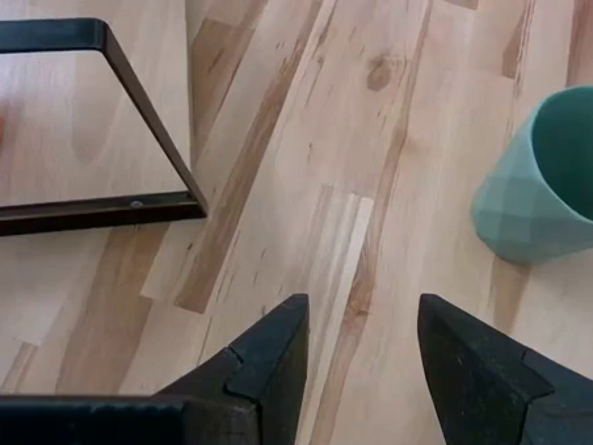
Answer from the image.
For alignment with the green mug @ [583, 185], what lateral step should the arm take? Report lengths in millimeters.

right 162 mm

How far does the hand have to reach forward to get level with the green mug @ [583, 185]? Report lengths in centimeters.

19 cm

